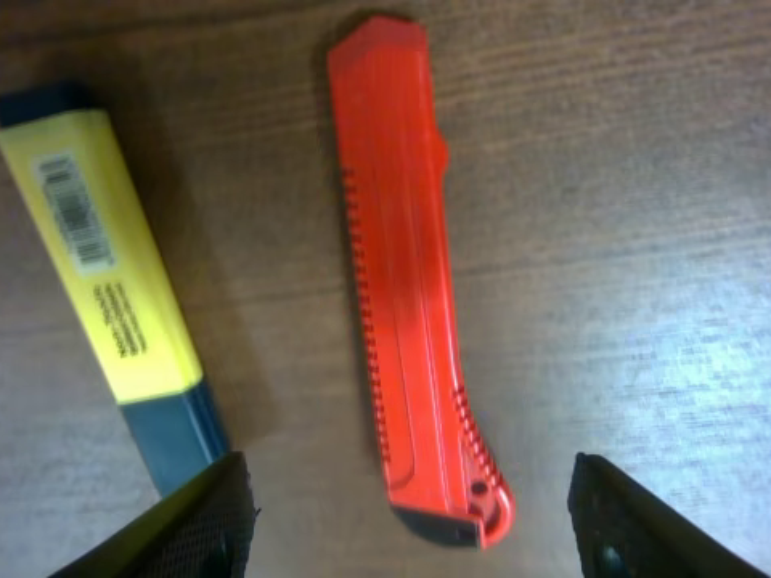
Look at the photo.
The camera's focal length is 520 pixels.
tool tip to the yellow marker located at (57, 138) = 114 millimeters
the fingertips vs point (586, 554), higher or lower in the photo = higher
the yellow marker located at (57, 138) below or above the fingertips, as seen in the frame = above
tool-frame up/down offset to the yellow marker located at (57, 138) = up: 52 millimeters
